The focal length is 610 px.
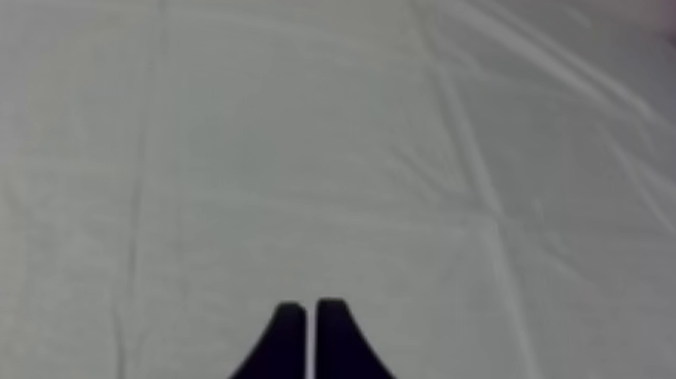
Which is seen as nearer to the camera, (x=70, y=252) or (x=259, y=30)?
(x=70, y=252)

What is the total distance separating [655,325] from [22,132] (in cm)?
42.4

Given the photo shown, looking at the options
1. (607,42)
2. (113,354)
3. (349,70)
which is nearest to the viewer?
(113,354)

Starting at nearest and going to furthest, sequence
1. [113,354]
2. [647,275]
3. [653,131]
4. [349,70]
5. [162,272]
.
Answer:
1. [113,354]
2. [162,272]
3. [647,275]
4. [349,70]
5. [653,131]

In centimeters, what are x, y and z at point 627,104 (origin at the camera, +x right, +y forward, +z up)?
(29.0, 55.1, 8.4)

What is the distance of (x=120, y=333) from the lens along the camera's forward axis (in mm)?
267

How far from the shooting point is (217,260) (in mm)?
310

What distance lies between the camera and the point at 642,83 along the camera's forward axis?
599mm

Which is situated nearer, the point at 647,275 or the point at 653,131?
the point at 647,275

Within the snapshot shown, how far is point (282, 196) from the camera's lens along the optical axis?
35.2 cm

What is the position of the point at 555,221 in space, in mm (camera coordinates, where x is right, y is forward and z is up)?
(152, 402, -22)

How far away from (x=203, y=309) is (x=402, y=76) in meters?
0.259

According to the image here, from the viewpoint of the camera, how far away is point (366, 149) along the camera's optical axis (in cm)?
39.8

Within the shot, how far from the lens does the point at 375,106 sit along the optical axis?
1.416ft

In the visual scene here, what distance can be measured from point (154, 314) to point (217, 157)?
114 mm

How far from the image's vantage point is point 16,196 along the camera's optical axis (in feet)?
0.988

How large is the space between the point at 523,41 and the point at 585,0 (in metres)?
0.187

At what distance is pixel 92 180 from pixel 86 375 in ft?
0.387

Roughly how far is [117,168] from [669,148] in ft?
1.589

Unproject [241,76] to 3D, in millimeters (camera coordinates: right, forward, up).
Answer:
(-68, 416, 79)

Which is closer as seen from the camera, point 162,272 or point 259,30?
point 162,272

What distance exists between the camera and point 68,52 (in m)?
0.387

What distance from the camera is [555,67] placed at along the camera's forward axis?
0.553 metres
